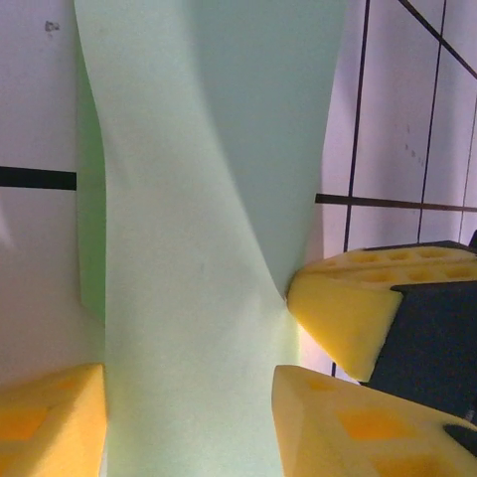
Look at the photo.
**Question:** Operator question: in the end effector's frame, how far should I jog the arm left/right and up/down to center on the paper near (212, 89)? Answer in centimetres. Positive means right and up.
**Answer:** 0.7, 6.1

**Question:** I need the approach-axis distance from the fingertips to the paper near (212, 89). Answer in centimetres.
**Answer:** 5.2

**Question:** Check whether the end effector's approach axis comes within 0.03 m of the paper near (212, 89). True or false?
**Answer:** False

